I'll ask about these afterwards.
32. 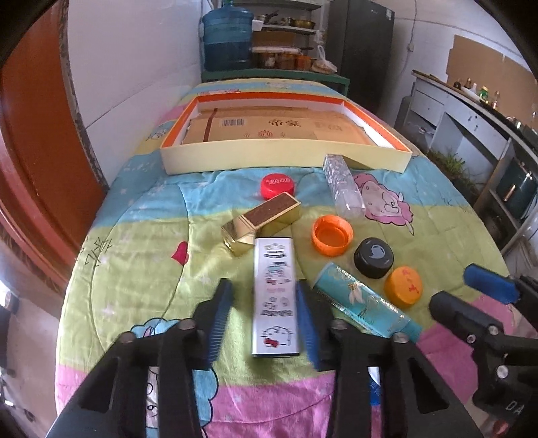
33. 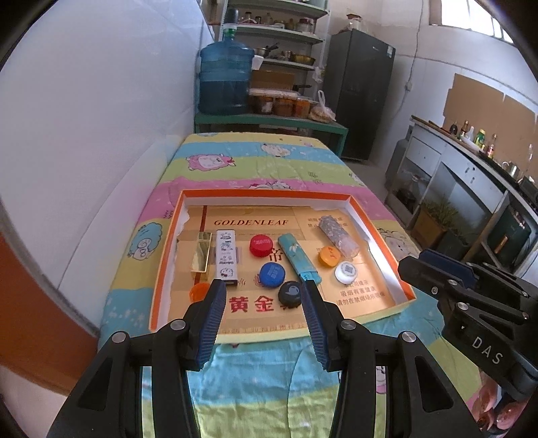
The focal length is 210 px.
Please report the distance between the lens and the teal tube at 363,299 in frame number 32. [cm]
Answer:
11.1
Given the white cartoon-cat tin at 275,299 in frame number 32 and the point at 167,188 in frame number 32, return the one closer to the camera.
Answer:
white cartoon-cat tin at 275,299 in frame number 32
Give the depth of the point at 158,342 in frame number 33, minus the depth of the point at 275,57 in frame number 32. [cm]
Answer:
-77.7
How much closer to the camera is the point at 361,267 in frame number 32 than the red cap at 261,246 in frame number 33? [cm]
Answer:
13.2
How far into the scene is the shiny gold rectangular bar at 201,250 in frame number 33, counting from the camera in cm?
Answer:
24.1
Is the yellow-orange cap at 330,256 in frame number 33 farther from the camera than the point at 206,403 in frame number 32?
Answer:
yep
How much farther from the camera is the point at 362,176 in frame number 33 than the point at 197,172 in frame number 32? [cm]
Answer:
163.5
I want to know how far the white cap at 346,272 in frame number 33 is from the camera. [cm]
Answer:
24.8
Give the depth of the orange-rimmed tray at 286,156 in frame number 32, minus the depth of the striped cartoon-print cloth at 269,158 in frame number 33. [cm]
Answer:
-32.1
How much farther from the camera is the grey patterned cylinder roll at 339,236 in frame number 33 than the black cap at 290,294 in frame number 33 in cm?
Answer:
6.8
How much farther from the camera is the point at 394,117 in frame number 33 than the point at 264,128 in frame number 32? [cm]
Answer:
144.5
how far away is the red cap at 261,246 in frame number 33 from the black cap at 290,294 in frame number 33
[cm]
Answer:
7.5
